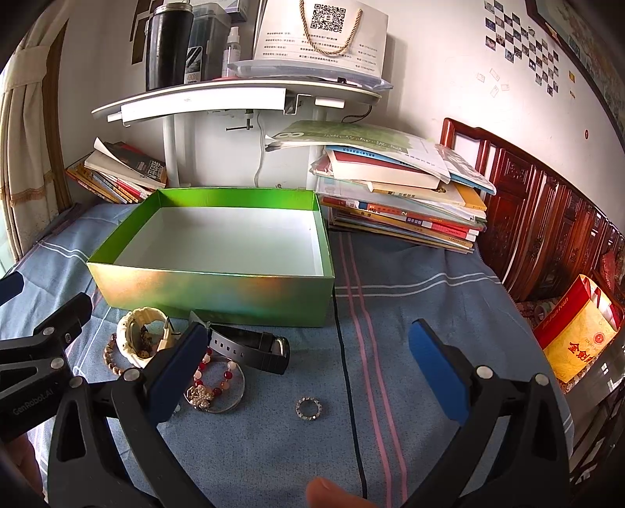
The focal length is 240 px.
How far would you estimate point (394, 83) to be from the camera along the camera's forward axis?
0.441 meters

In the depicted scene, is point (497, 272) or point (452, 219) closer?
point (452, 219)

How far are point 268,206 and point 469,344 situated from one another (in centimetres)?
35.4

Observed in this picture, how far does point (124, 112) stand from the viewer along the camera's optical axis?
0.220m

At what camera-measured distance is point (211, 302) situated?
0.218 meters

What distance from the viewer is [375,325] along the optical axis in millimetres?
251

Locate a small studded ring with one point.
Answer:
(309,408)

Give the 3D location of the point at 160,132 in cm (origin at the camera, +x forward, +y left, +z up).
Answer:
(48.5, 39.1, 31.9)

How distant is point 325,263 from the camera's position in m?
0.249

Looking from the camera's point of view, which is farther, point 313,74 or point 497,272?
point 497,272

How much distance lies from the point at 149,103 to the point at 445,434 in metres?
0.505

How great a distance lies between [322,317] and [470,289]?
0.252 metres

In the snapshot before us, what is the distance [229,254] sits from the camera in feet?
1.102

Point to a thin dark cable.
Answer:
(345, 371)

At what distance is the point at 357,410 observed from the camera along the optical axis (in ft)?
0.576

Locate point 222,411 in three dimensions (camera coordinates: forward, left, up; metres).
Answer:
(0.164, 0.074, -0.134)

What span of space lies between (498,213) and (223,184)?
827 mm

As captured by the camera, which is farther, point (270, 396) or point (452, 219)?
point (452, 219)

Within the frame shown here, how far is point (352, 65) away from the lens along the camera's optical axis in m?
0.335
